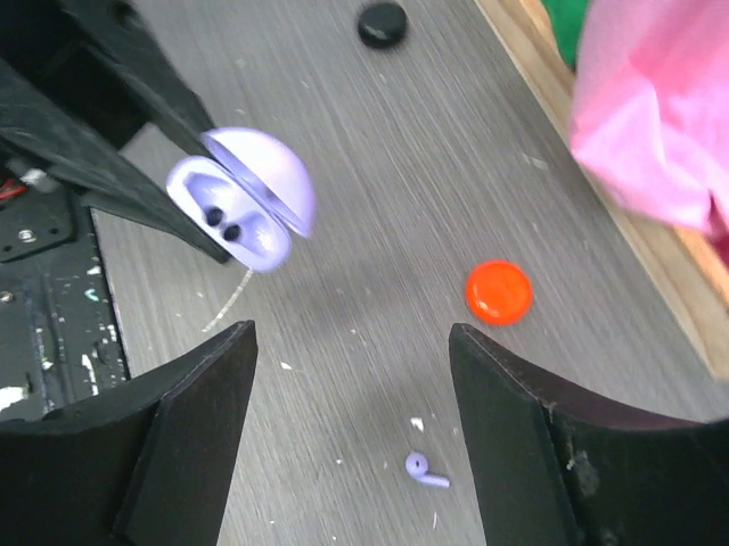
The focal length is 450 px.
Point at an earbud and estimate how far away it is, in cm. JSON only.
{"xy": [416, 463], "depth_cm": 31.2}
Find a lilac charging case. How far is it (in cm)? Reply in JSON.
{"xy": [256, 181], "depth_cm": 14.9}
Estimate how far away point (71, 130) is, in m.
0.14
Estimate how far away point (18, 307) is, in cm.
35.9
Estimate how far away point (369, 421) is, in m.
0.33
